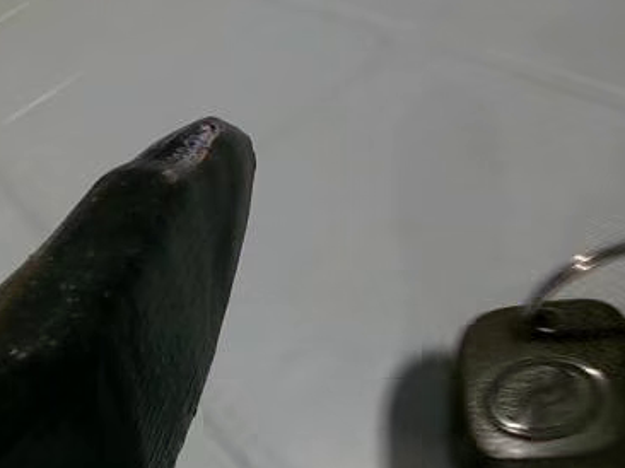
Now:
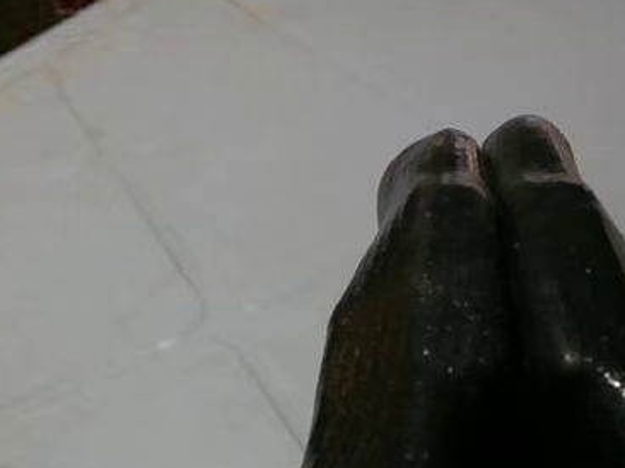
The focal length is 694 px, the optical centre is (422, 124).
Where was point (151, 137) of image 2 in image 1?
[8, 110]
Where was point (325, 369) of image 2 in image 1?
on the gripper
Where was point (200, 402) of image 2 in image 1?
hidden
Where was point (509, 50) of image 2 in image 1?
out of view
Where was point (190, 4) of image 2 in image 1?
out of view
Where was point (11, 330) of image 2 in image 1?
out of view
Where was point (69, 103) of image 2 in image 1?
out of view
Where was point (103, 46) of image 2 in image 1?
out of view
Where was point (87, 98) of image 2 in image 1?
out of view
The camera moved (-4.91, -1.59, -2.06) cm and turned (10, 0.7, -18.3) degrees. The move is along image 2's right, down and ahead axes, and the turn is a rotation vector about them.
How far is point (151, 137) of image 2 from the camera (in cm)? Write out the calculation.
Match in image 1: (8, 110)
Lens distortion: small
Without the rotation = (8, 110) rotated by (-10, -0.7, 18.3) degrees = (5, 98)
Disparity in x = 5 - 151 = -146 px
Pixels from centre = 5 - 422 = -417 px
Depth = (focal length · move right - pixels from centre · move ahead) / disparity = (694 · (-4.91) - (-417) · (-2.06)) / (-146) = (-3407.54 - 859.02) / (-146) = -4266.56 / (-146) = 29.2 cm
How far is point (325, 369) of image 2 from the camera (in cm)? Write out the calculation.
Match in image 1: it moves with the camera, so can't triangulate
Depth ≈ 6.2 cm
